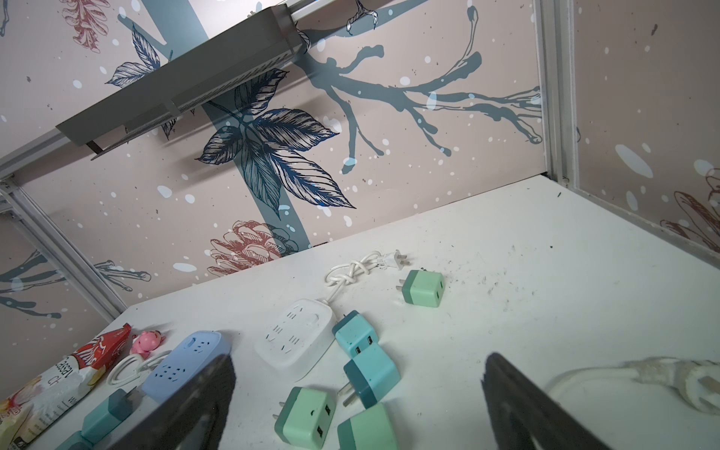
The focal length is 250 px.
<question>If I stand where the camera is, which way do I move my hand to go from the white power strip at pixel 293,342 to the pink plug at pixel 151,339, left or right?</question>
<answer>Left.</answer>
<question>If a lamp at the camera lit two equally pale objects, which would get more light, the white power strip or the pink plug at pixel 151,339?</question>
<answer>The white power strip.</answer>
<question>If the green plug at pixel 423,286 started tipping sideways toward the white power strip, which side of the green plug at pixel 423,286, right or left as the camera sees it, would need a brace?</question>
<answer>Left.</answer>
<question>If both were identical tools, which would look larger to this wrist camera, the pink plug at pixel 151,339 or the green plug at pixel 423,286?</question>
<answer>The green plug.</answer>
